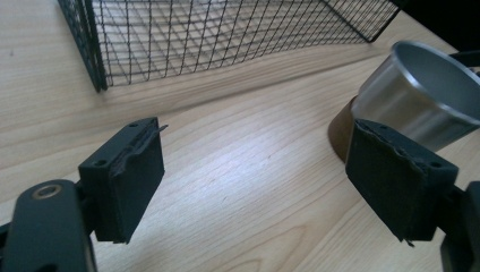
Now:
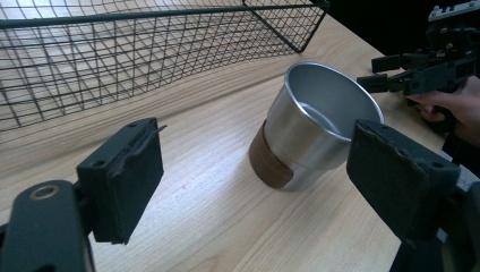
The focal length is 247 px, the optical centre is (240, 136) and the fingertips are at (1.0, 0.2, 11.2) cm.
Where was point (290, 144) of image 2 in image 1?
[388, 120]
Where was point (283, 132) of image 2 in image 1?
[381, 108]
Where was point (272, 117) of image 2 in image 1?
[368, 94]
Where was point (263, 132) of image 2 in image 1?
[349, 111]
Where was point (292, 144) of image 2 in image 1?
[391, 121]
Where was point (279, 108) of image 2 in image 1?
[380, 84]
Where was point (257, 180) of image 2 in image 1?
[338, 160]
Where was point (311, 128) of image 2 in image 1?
[420, 103]
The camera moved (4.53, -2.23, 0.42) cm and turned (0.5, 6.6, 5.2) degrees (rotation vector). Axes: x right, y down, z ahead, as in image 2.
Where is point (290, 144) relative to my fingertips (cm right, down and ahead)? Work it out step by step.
Same point in image 1: (388, 120)
Lens distortion: small
Without the rotation = (388, 120) rotated by (-0.5, -6.6, -5.2) degrees = (350, 112)
Shift in x = 350 − 290 = 60 px
Pixels from centre = 350 − 240 = 110 px
Depth = (focal length × move right − pixels from centre × move ahead) / shift = (247 × 4.53 − 110 × 0.42) / 60 = (1118.91 − 46.2) / 60 = 1072.71 / 60 = 17.9 cm
Right of the camera = (x − centre x) × depth / focal length = (290 − 240) × 17.9 / 247 = 3.6 cm
Down from the camera = (y − centre y) × depth / focal length = (144 − 136) × 17.9 / 247 = 0.6 cm
Offset = (right, down, depth) − fingertips = (3.6, 0.6, 17.9) − (1.0, 0.2, 11.2) = (2.6, 0.4, 6.7) cm
Between the fingers? no
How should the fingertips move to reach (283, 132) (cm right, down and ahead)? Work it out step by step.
Same point in image 1: (381, 108)
Lens distortion: small
Without the rotation = (381, 108) rotated by (-0.5, -6.6, -5.2) degrees = (343, 101)
Shift in x = 343 − 283 = 60 px
Pixels from centre = 343 − 240 = 103 px
Depth = (focal length × move right − pixels from centre × move ahead) / shift = (247 × 4.53 − 103 × 0.42) / 60 = (1118.91 − 43.26) / 60 = 1075.65 / 60 = 17.9 cm
Right of the camera = (x − centre x) × depth / focal length = (283 − 240) × 17.9 / 247 = 3.1 cm
Down from the camera = (y − centre y) × depth / focal length = (132 − 136) × 17.9 / 247 = -0.3 cm
Offset = (right, down, depth) − fingertips = (3.1, -0.3, 17.9) − (1.0, 0.2, 11.2) = (2.1, -0.5, 6.7) cm
Between the fingers? no
